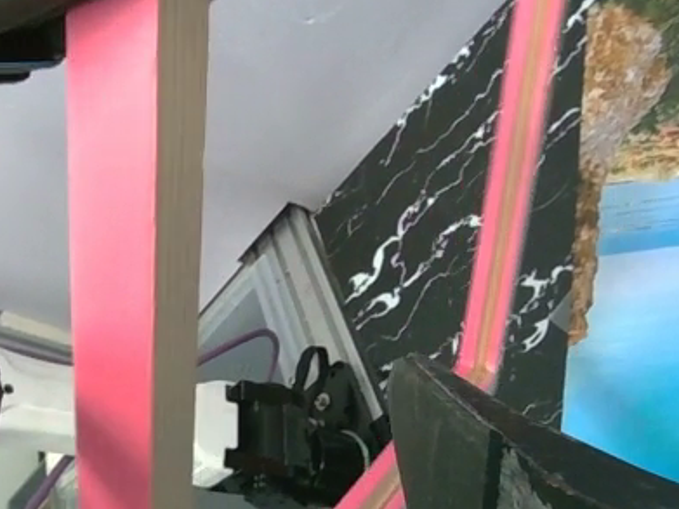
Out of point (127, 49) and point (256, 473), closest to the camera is point (127, 49).
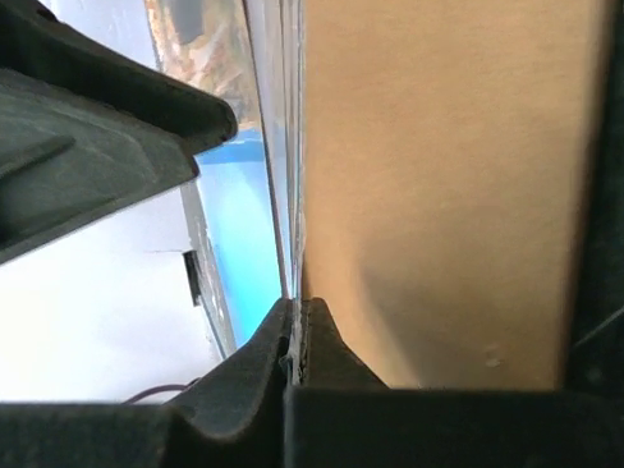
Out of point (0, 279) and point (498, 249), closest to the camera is point (498, 249).
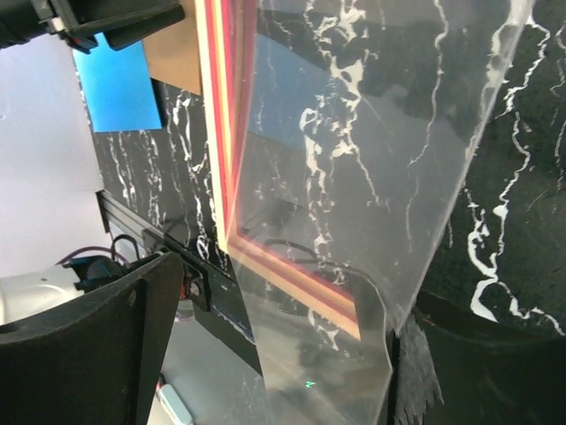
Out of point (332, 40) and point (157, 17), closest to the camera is point (332, 40).
